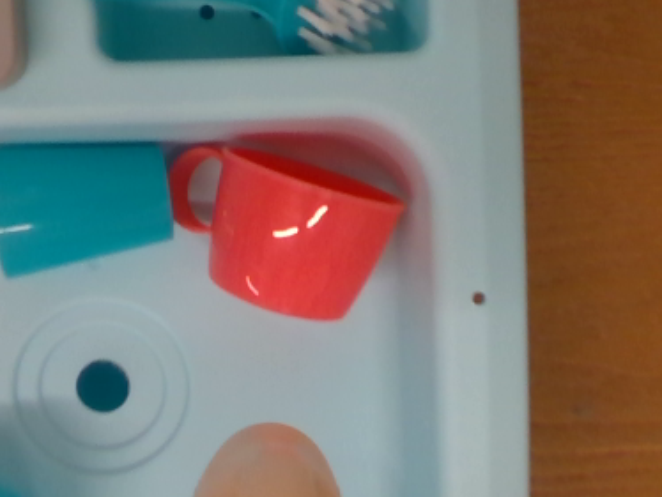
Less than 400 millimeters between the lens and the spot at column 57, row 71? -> Yes.
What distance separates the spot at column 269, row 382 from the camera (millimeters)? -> 364
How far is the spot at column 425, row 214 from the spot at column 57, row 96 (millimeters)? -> 108
